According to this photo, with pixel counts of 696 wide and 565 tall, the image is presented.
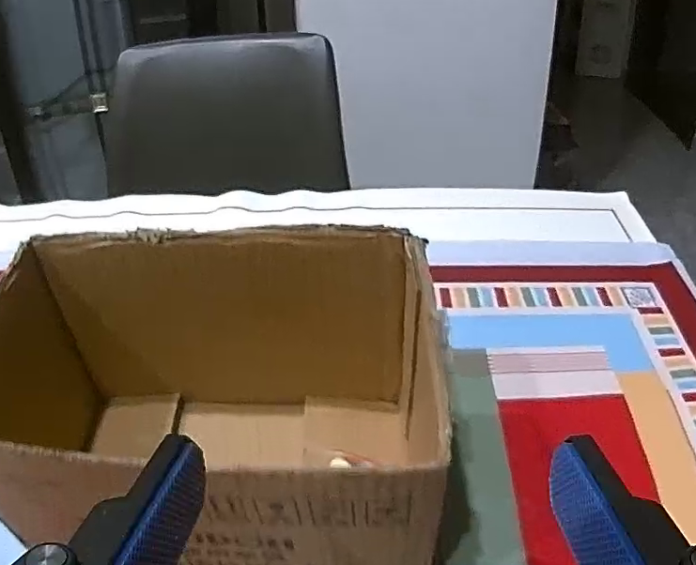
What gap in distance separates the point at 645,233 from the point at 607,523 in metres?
0.56

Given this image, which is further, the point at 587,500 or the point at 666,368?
the point at 666,368

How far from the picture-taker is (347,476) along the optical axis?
0.19m

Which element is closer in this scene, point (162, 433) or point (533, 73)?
point (162, 433)

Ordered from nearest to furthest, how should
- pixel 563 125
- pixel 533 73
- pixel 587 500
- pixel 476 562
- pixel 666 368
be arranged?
pixel 587 500
pixel 476 562
pixel 666 368
pixel 533 73
pixel 563 125

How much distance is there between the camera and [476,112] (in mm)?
1327

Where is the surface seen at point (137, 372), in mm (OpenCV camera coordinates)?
(-145, 61, 377)

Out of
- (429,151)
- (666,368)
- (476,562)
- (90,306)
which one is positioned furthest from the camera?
(429,151)

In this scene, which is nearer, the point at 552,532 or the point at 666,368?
the point at 552,532

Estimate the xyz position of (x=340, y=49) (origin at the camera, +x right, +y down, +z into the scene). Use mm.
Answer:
(-21, -531, 1247)

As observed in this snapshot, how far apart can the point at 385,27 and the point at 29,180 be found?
1.16m

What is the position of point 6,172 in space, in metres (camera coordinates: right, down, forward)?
(-1.135, -0.362, 1.656)

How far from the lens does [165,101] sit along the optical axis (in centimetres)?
85.4

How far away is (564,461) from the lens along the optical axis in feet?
0.35

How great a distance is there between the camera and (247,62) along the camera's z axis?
0.83m

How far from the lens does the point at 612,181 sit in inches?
84.09

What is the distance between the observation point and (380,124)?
4.459 feet

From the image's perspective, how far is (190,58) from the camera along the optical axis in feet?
2.75

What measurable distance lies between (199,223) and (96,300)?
275mm

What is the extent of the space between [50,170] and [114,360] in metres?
1.52

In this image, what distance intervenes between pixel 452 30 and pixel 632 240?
2.747 feet

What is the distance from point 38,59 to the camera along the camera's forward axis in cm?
138.6

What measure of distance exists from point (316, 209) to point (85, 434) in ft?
1.13
